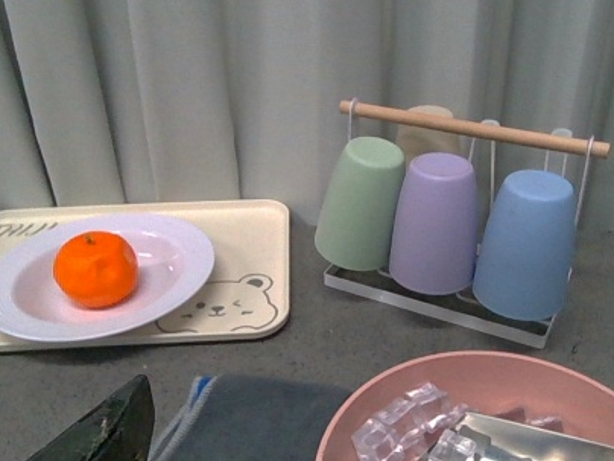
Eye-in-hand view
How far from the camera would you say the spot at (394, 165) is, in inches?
21 in
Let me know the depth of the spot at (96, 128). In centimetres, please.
72 cm
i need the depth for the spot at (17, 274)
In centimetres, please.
62 cm
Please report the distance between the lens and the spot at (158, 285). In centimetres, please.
64 cm
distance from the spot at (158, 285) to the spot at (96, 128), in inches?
8 in
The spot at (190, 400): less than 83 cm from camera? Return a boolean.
true
